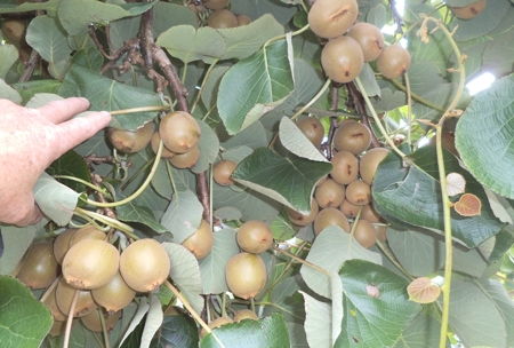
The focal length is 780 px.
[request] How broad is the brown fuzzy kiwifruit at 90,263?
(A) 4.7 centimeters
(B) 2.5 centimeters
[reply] (A) 4.7 centimeters
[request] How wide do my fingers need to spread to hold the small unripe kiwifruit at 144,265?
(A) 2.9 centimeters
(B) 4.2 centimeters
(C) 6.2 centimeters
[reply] (B) 4.2 centimeters
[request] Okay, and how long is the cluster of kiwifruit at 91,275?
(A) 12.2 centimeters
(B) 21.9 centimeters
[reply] (A) 12.2 centimeters
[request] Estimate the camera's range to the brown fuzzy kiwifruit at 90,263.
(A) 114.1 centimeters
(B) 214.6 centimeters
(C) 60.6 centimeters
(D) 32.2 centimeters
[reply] (C) 60.6 centimeters
